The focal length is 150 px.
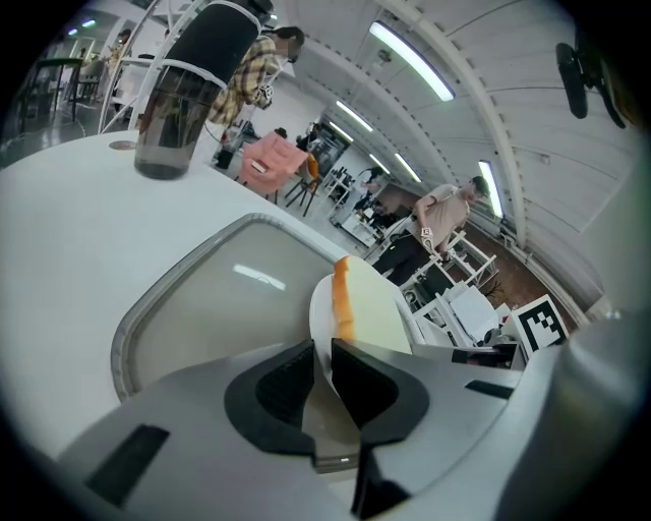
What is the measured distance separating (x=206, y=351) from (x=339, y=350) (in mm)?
81

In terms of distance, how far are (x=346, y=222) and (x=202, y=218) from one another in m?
3.36

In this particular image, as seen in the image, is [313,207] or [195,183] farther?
[313,207]

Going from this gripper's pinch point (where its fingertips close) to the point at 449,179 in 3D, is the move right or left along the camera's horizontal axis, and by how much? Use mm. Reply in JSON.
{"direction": "right", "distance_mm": 3073}

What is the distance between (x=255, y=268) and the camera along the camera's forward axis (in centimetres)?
14.5

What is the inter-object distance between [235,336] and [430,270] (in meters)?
3.96

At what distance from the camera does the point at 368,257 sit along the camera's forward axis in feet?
10.59

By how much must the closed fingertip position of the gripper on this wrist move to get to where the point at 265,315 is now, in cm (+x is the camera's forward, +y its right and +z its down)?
(0.8, -5.6, -0.8)

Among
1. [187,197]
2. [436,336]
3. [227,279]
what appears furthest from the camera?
[436,336]

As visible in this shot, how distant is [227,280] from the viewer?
0.12 meters

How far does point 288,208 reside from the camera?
7.644 feet

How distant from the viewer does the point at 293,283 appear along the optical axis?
0.17 metres

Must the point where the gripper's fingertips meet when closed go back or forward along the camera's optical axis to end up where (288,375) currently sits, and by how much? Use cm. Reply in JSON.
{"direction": "back", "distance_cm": 3.2}

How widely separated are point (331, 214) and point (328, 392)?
156.57 inches

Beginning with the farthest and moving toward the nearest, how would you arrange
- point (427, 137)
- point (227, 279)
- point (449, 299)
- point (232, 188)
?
point (427, 137), point (449, 299), point (232, 188), point (227, 279)

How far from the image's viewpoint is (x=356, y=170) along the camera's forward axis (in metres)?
4.94

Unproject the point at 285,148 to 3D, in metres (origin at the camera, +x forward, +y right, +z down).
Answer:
(1.790, -0.531, -1.527)

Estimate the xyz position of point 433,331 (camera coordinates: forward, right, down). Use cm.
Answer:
(101.8, 87.7, 57.1)

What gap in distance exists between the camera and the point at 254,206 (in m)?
0.23

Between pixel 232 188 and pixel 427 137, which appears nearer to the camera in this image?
pixel 232 188

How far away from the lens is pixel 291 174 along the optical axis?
1.73m

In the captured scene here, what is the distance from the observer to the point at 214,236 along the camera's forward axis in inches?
5.18

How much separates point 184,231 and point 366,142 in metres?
6.10

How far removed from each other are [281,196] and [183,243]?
8.615 ft

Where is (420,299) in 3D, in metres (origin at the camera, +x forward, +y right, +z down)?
(2.855, 2.003, 0.825)

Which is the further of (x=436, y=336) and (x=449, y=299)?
(x=449, y=299)

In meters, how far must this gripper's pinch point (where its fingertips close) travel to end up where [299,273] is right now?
0.09
